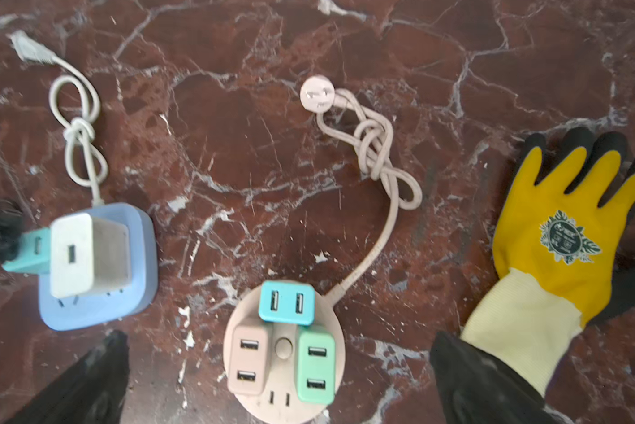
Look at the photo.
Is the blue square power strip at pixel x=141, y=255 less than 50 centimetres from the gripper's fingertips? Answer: yep
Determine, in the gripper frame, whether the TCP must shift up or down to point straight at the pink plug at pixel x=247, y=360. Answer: In the gripper's frame, pointing straight at the pink plug at pixel x=247, y=360 requires the gripper to move down.
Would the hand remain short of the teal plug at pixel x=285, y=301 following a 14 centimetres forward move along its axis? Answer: nope
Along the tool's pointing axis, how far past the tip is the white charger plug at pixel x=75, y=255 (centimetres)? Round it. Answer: Close to 11 centimetres.
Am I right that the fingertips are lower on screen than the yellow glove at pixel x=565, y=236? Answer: Yep.
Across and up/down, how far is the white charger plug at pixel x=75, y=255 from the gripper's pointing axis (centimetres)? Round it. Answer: The alignment correction needed for the white charger plug at pixel x=75, y=255 in gripper coordinates is 15 centimetres left and 7 centimetres down.
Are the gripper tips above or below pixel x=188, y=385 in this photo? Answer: The gripper tips appear above pixel x=188, y=385 in the photo.
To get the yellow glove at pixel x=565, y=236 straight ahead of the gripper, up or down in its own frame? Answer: For pointing at the yellow glove at pixel x=565, y=236, the required vertical shift in the gripper's own frame is down.
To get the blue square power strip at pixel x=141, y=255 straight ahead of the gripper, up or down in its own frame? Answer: In the gripper's frame, the vertical direction toward the blue square power strip at pixel x=141, y=255 is down.
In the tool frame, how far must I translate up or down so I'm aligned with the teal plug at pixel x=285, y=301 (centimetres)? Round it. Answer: The gripper's vertical error to the teal plug at pixel x=285, y=301, expressed in its own frame, is 9 centimetres down.
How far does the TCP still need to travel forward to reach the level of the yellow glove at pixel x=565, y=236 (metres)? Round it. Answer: About 0.15 metres along the axis.
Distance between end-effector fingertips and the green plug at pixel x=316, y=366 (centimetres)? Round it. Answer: Looks like 14 centimetres.
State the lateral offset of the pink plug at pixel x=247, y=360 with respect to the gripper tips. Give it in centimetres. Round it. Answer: 2 centimetres left to line up with the pink plug at pixel x=247, y=360.
